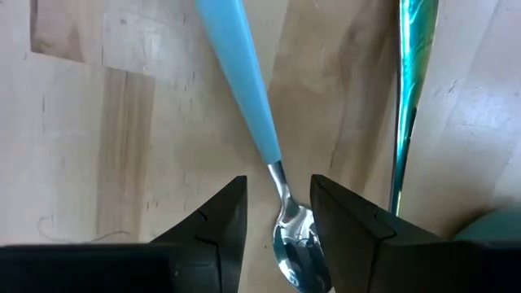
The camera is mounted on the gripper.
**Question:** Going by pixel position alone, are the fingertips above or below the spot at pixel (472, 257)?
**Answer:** Above

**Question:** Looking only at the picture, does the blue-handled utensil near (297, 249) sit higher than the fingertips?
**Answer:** No

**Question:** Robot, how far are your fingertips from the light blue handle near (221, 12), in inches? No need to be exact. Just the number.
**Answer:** 3

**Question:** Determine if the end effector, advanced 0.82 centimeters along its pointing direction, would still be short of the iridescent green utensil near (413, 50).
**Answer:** Yes

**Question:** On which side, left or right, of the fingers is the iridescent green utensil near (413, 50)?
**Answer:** right

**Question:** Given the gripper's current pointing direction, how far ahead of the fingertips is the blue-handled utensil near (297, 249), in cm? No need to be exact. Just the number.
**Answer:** 1

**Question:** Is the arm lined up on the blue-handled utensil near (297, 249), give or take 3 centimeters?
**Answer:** No

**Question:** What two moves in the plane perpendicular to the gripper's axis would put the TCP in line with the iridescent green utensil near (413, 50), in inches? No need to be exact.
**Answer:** right 2 and up 2

